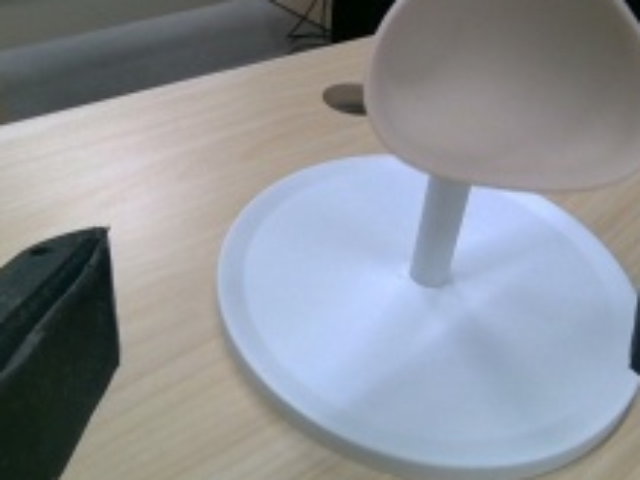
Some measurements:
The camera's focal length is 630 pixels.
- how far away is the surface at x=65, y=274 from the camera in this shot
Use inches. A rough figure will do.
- 3in or so.
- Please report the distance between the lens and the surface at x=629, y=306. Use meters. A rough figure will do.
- It's roughly 0.31m from the lens.
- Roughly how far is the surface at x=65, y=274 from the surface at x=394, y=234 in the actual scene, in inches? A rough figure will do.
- Looks like 11in.
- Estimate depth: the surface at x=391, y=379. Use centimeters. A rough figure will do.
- About 27cm.
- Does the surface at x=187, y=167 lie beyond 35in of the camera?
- nope
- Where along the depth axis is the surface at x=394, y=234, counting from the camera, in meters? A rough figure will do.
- Approximately 0.34m.
